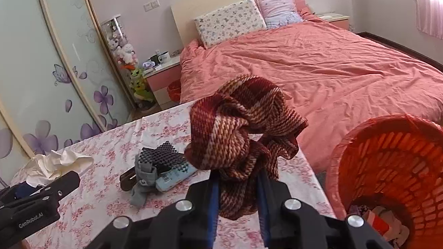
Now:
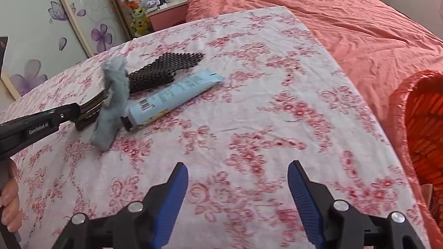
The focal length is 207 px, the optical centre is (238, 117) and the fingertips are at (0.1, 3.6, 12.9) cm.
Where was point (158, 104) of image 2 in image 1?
[174, 177]
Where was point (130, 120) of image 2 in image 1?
[156, 187]
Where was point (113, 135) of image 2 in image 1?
[145, 198]
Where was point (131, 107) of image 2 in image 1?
[157, 180]
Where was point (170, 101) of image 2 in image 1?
[182, 175]
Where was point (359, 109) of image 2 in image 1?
[300, 168]
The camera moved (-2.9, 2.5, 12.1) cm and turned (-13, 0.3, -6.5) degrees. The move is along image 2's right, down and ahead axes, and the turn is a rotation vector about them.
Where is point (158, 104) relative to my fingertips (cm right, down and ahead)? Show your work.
Match in image 1: (174, 177)
Lens distortion: too large to triangulate
Depth ≈ 19.1 cm
Right of the camera ≈ -7.8 cm
Down from the camera ≈ -1.3 cm
Offset = (right, down, depth) - fingertips = (-7.8, -1.3, 19.1) - (0.1, 3.6, 12.9) = (-7.9, -4.9, 6.2) cm
Would closing now pinch that exact spot? no
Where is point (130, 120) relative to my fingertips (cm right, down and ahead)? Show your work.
Match in image 1: (156, 187)
Lens distortion: too large to triangulate
Depth ≈ 18.3 cm
Right of the camera ≈ -10.6 cm
Down from the camera ≈ 0.3 cm
Offset = (right, down, depth) - fingertips = (-10.6, 0.3, 18.3) - (0.1, 3.6, 12.9) = (-10.7, -3.3, 5.4) cm
Would closing now pinch that exact spot? no
